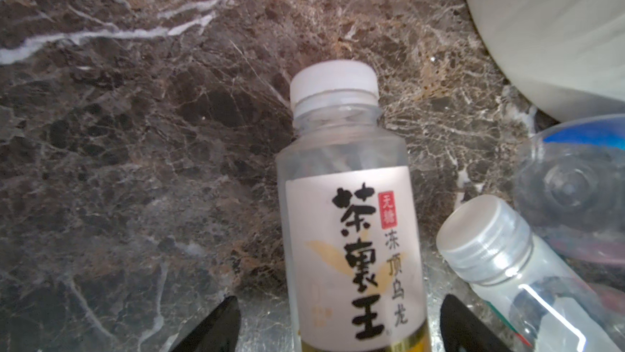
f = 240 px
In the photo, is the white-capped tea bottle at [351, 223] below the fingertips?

No

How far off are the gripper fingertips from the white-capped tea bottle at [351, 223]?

Around 1.4in

